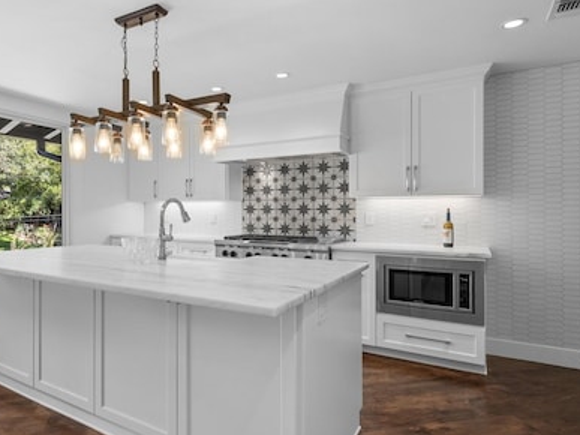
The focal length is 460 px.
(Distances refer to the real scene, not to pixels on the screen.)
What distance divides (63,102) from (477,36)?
3727 mm

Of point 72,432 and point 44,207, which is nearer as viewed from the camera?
point 72,432

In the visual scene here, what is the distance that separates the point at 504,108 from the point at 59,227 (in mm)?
4494

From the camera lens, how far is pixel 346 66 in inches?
151

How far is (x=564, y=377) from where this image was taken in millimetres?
3681

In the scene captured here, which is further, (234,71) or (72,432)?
(234,71)

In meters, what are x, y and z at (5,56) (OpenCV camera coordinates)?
(-2.09, -1.19, 3.18)

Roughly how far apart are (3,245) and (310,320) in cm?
376

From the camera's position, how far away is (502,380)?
3546mm

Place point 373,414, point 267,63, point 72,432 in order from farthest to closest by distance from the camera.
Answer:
point 267,63, point 373,414, point 72,432

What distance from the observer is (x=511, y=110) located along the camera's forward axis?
424 cm

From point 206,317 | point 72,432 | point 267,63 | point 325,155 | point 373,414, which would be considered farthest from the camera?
point 325,155

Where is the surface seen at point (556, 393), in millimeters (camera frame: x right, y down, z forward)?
(1757, 1195, 3308)

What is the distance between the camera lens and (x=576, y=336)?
157 inches

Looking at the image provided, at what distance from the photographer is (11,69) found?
346cm

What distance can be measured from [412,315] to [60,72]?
3468 millimetres

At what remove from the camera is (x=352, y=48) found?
3464mm

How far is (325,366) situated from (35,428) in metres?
1.68

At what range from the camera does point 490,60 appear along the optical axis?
389cm

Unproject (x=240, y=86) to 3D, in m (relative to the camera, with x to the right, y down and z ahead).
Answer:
(-0.47, -1.16, 4.19)

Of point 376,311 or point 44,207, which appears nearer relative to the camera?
point 376,311

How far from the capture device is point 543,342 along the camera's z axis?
13.3 feet

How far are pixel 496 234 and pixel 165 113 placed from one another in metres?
3.13
